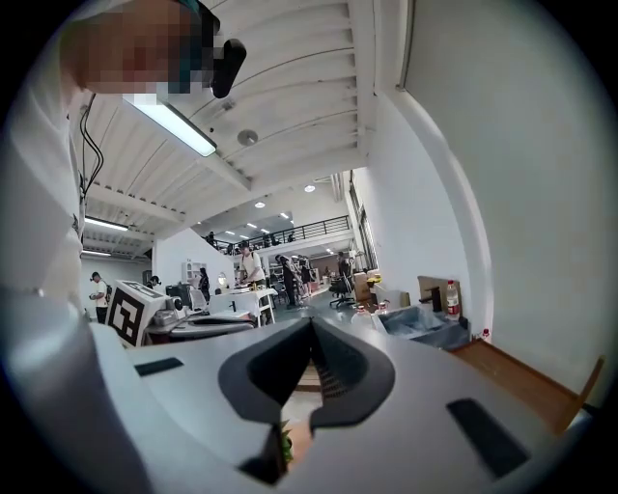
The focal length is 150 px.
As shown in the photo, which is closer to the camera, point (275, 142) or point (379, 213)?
point (275, 142)

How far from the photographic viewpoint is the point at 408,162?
937 mm

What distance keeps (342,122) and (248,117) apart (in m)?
1.107

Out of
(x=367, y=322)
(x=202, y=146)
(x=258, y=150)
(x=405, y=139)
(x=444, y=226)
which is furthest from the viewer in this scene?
(x=258, y=150)

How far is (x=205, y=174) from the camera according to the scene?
1827 mm

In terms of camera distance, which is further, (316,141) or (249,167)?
(249,167)

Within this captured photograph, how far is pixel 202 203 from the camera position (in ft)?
8.262

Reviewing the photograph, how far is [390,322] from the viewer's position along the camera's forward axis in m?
1.006

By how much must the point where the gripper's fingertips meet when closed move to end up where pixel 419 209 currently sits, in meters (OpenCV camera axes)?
(0.856, -0.343, 0.881)

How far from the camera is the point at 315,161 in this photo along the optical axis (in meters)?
2.032

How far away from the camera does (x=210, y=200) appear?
8.198ft

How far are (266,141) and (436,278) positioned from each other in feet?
7.533

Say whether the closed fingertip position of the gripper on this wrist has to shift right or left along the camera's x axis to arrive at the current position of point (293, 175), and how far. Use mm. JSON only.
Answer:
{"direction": "left", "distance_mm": 283}

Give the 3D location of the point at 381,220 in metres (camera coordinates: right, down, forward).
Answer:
(1.083, -0.405, 2.127)

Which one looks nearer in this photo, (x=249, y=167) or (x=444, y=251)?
(x=444, y=251)

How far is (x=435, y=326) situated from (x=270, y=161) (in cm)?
253.5

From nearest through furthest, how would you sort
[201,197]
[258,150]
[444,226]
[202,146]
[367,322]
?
[444,226] < [202,146] < [367,322] < [258,150] < [201,197]

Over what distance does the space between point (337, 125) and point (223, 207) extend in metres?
2.310

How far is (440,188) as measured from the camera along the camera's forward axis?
67.2 cm

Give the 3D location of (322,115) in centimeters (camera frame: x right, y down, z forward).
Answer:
(11.5, -152.3, 135.5)

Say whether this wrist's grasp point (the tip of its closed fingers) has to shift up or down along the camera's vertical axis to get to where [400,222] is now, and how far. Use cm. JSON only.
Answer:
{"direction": "up", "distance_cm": 31.6}

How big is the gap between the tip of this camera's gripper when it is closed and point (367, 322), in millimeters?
1722

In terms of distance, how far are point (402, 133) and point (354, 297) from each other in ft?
10.532

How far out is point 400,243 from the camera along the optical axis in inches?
61.48

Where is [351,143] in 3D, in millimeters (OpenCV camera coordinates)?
(571, -1521, 1852)

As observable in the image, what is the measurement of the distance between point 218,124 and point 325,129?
1.276 meters

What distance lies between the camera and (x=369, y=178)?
2210 millimetres
